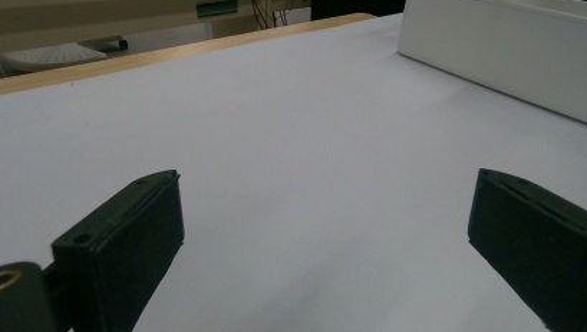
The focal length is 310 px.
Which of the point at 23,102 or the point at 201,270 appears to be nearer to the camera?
the point at 201,270

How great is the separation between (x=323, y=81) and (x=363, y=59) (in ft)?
0.320

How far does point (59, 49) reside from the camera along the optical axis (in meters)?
1.583

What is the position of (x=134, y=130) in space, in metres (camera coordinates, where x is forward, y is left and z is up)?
(0.268, 0.138, 0.031)

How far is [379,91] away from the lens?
356mm

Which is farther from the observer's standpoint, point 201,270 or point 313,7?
point 313,7

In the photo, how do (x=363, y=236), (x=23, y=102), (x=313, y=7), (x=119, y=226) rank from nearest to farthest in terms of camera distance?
(x=119, y=226) → (x=363, y=236) → (x=23, y=102) → (x=313, y=7)

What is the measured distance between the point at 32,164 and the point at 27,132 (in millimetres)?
47

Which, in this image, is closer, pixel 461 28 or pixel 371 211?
pixel 371 211

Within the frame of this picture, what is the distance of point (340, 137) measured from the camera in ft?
0.919

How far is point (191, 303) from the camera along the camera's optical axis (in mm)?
157

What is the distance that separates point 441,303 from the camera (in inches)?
6.52

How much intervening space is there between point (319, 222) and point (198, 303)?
0.283ft

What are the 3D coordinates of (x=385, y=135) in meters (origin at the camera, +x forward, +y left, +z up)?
(0.286, -0.084, 0.028)

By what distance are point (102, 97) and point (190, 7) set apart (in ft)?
4.199

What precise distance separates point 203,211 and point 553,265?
0.584 ft

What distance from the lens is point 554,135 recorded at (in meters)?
0.305

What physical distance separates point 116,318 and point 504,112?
39.1 cm

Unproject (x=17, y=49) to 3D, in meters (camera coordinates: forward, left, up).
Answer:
(1.088, 0.972, 0.410)

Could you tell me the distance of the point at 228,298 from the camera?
0.527 ft

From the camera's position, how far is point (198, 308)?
0.156m

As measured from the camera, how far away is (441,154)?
27.0 cm

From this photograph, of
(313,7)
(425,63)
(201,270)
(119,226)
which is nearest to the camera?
(119,226)
